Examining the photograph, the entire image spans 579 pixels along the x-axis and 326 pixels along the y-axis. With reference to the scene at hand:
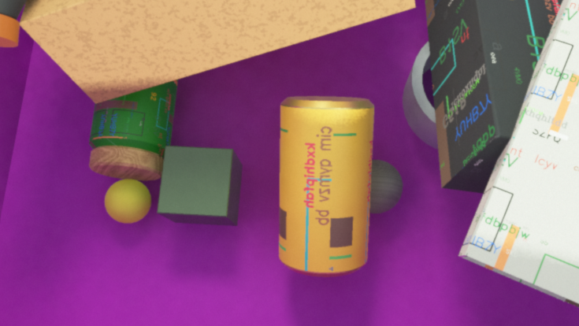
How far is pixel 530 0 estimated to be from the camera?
340 mm

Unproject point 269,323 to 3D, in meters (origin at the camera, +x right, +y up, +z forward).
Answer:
(-0.016, -0.128, 0.422)

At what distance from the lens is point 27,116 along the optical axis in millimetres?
477

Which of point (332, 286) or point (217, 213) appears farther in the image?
point (332, 286)

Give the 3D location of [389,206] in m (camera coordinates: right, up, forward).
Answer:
(0.078, -0.034, 0.410)

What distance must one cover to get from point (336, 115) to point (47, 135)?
27.3cm

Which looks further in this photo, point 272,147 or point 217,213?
point 272,147

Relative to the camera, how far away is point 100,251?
0.44 meters

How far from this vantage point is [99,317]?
1.412 feet

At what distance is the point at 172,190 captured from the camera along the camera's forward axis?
399mm

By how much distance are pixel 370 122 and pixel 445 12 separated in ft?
0.32

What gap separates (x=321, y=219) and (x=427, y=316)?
0.440 ft

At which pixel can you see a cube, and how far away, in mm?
(200, 186), 399 mm

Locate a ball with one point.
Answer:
(128,201)

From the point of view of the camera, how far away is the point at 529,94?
0.937 ft

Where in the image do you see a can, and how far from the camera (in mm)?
(324, 183), 354 mm

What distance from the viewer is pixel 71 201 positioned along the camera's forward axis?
1.495ft

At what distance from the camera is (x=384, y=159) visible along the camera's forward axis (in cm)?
44.9

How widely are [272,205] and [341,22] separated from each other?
16.7 centimetres
